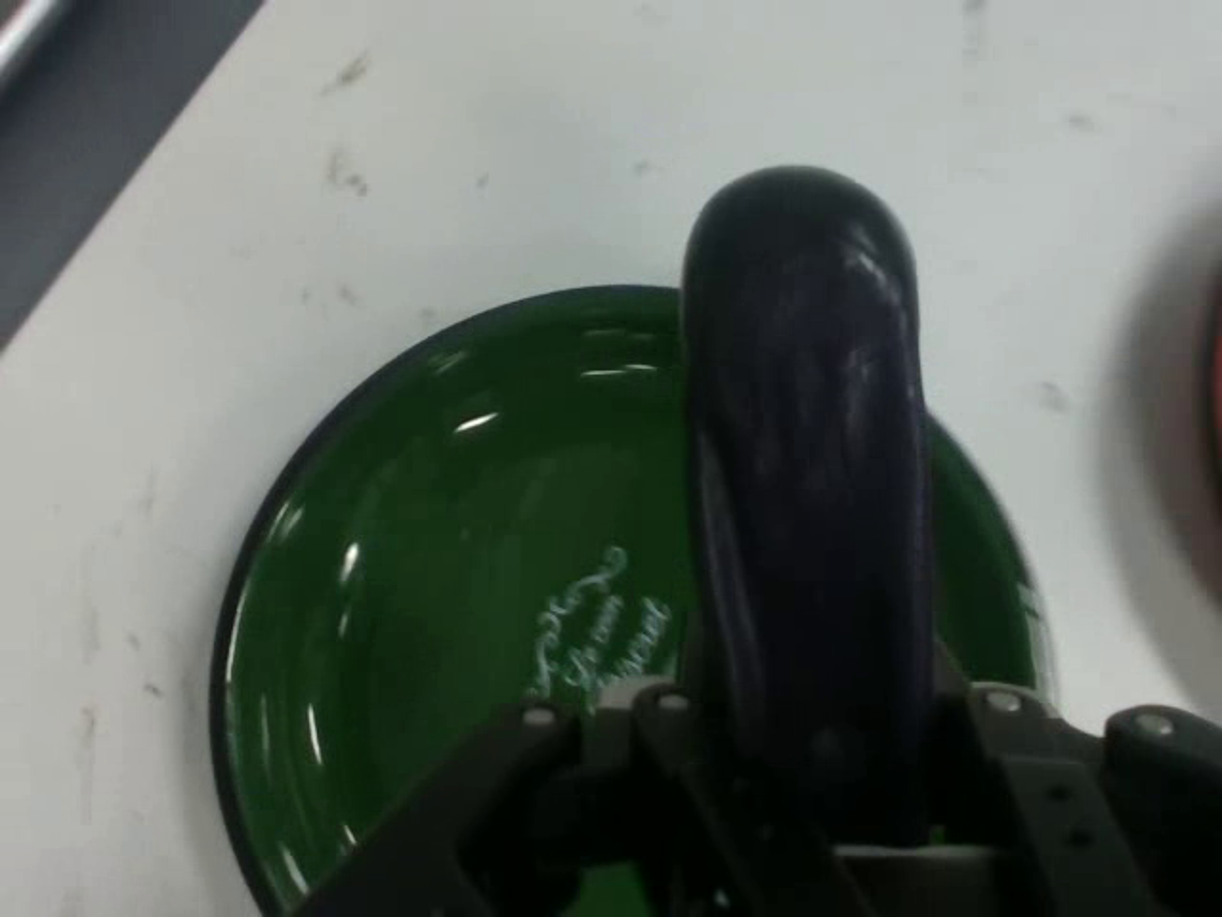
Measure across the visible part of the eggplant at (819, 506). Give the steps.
Real size ≈ 3.0 cm
Opposite edges: (695, 511), (928, 503)
Size in the image = √((928 - 695)² + (511 - 503)²) = 233 px
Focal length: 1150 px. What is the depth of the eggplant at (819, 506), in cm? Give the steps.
Depth = focal length × real size / size in the image = 1150 × 3.0 / 233 = 14.8 cm
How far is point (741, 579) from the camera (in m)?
0.145
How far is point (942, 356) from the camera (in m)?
0.371
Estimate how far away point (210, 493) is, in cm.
34.7
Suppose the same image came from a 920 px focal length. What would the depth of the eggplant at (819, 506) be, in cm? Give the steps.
Depth = focal length × real size / size in the image = 920 × 3.0 / 233 = 11.8 cm
